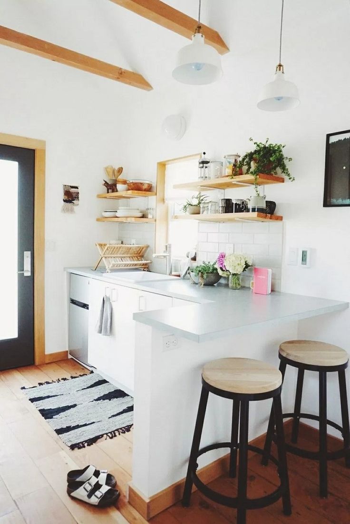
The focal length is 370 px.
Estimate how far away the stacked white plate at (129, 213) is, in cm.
384.4
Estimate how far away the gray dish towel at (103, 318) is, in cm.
318.9
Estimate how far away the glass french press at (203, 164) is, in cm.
308.8
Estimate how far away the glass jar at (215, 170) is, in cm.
300.0
